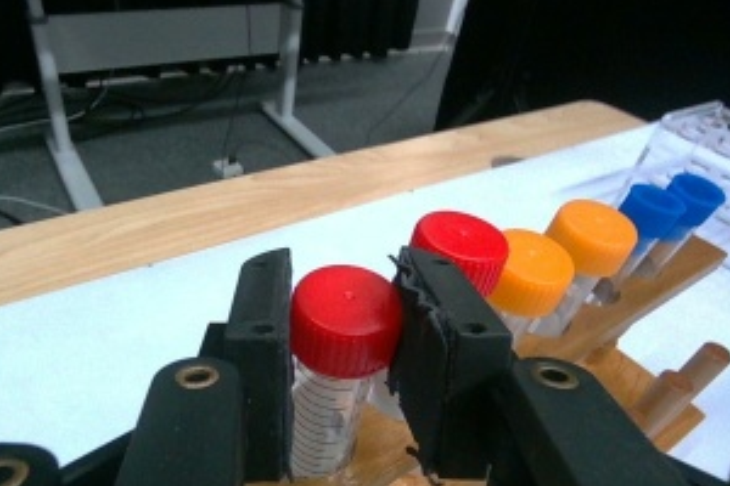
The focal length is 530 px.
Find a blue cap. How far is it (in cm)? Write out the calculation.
Location: (653, 210)
Opposite edges: (630, 188), (668, 226)
Size in the image = sqrt((668 - 630)^2 + (226 - 188)^2) = 54 px
True size: about 1.6 cm
Distance = focal length * true size / size in the image = 530 * 1.6 / 54 = 15.7 cm
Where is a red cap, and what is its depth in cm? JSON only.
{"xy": [346, 307], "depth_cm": 8.8}
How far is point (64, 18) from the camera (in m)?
1.388
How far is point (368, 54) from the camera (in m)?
2.485
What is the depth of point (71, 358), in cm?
24.5
